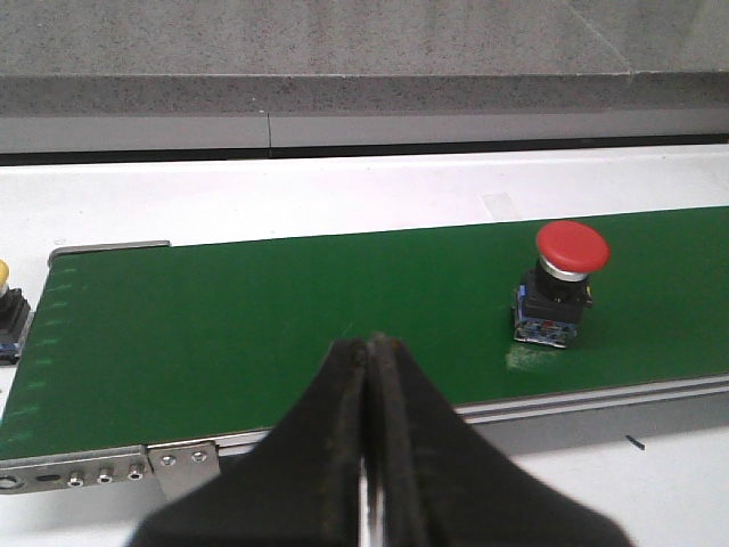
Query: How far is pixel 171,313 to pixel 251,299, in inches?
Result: About 1.9 inches
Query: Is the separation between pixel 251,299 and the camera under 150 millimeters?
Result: No
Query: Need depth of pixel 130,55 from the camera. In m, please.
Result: About 0.526 meters
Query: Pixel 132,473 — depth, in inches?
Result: About 11.2 inches
